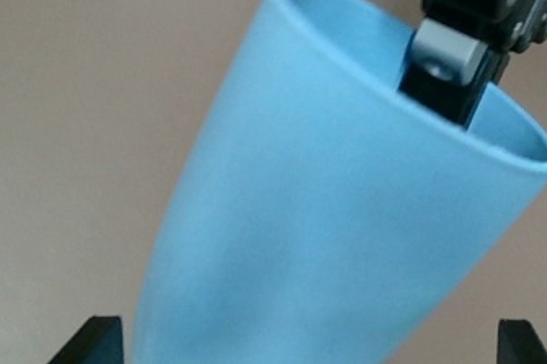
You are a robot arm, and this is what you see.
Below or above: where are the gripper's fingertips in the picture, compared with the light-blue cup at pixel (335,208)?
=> Below.
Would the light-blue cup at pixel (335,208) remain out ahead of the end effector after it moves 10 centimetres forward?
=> No.
